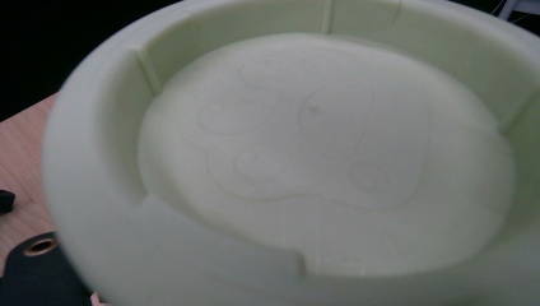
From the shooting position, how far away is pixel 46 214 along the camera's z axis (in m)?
0.268

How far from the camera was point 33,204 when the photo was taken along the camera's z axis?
27.8 cm

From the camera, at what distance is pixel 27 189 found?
0.291m

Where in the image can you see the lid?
(319, 147)
